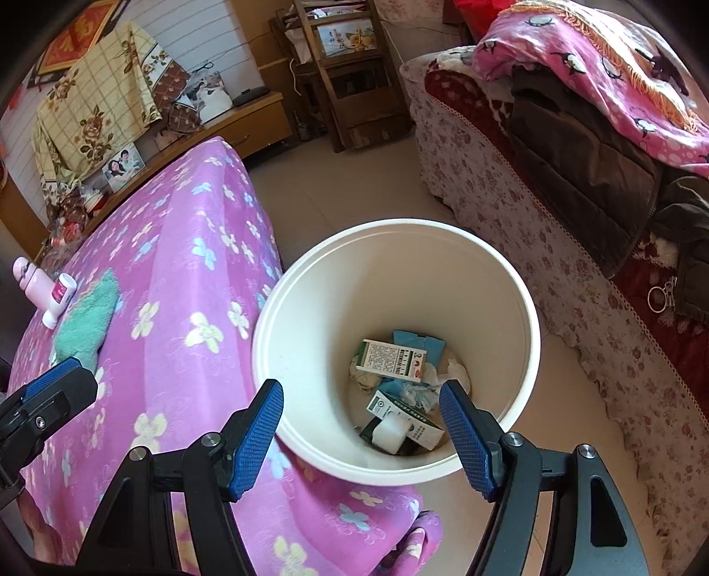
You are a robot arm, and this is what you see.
Estimate the camera's range to point 203,363. Measure in inches. Digits only.
6.3

Check whether the distance from the camera to point 451,270 is below 6 in. True or false?
False

So how far away from us is point 463,503 in this picture (inches)? Digits only.
16.1

How far away from the viewer does point 585,305 sit (inches)? Digits only.
14.3

Depth-wise, point 473,274 or point 454,375: which comes first?
point 473,274

Estimate depth: point 198,357. Measure in inches. Digits only.
6.2

How far is point 198,357 to point 585,305 (inches)? Digits only.
21.9

